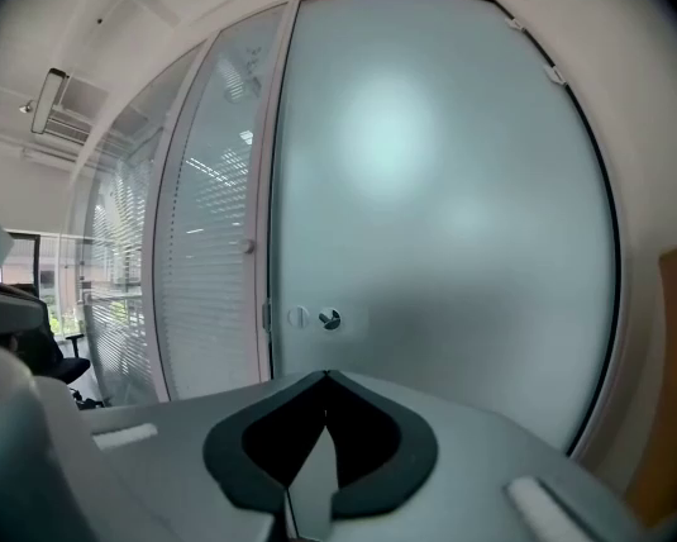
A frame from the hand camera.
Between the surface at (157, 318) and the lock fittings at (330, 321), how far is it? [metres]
0.555
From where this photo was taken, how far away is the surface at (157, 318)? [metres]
0.439
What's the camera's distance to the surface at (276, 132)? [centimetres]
38.2
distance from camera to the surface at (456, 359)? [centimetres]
29.4
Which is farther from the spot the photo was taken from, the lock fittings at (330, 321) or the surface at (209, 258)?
surface at (209, 258)
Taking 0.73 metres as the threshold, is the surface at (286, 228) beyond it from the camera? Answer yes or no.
no
